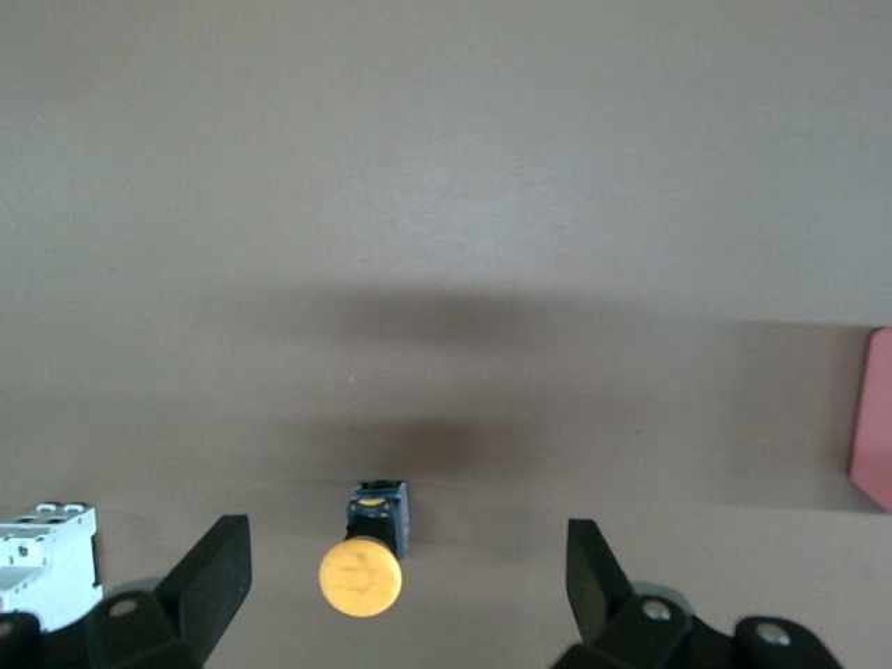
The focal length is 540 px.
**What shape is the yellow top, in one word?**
Round

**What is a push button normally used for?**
It is pressed by hand to operate an electrical circuit, such as starting or stopping a machine.

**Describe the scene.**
A plain grey surface is seen from above, with a yellow-topped push button part standing between two black gripper fingers. A white component is partly visible at the lower left, and a pink object is cut off by the right edge. Soft shadows fall across the surface.

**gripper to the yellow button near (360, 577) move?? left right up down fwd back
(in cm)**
Left: 3.0 cm, down: 6.3 cm and forward: 8.1 cm

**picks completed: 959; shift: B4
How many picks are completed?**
959 picks have been completed.

